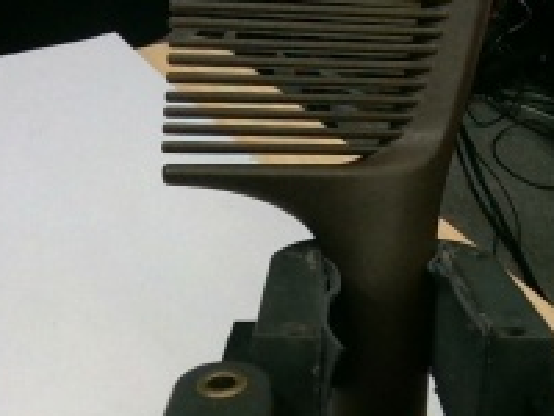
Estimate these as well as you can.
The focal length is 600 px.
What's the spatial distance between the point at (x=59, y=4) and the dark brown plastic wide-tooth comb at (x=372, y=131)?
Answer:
The actual distance between the point at (x=59, y=4) and the dark brown plastic wide-tooth comb at (x=372, y=131) is close to 0.561 metres.
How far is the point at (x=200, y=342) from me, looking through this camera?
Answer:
Along the camera's viewing axis, the point at (x=200, y=342) is 0.328 metres out.
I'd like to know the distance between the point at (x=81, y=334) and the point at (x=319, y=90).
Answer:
Going straight from the point at (x=81, y=334) to the point at (x=319, y=90) covers 0.278 metres.
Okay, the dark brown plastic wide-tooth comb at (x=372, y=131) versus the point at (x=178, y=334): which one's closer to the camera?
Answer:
Of the dark brown plastic wide-tooth comb at (x=372, y=131) and the point at (x=178, y=334), the lower depth value goes to the dark brown plastic wide-tooth comb at (x=372, y=131).
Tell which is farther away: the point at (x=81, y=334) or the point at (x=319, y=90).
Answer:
Depth comparison of the point at (x=81, y=334) and the point at (x=319, y=90): the farther is the point at (x=81, y=334).
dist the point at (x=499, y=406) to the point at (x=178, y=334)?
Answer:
distance from the point at (x=499, y=406) to the point at (x=178, y=334) is roughly 0.279 metres
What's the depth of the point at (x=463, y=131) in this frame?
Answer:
In this image, the depth of the point at (x=463, y=131) is roughly 1.654 metres.
